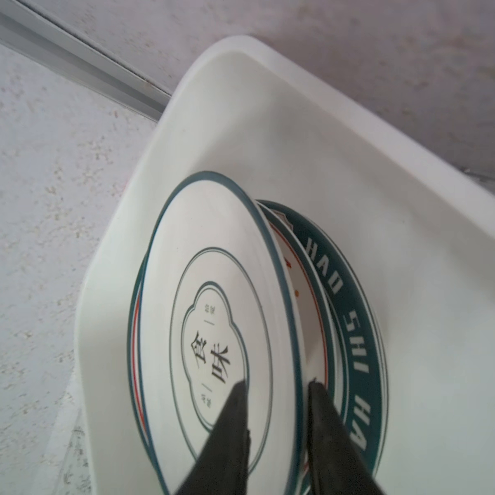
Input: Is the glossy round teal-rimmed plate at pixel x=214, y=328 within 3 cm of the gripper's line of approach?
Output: No
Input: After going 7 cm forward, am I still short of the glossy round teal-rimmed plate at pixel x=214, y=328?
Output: No
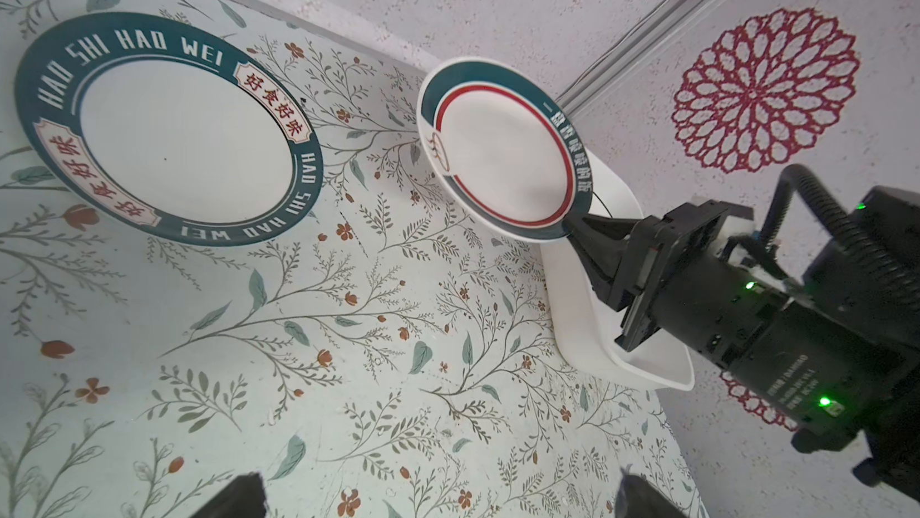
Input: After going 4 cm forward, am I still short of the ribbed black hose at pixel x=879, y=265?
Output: Yes
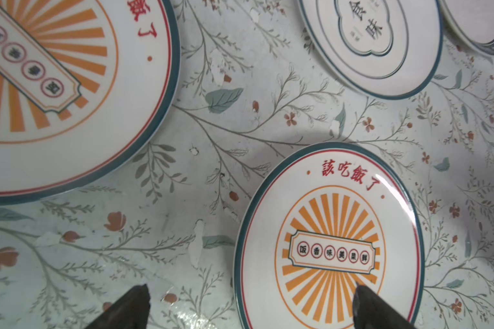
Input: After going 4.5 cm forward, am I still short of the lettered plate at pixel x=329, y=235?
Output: Yes
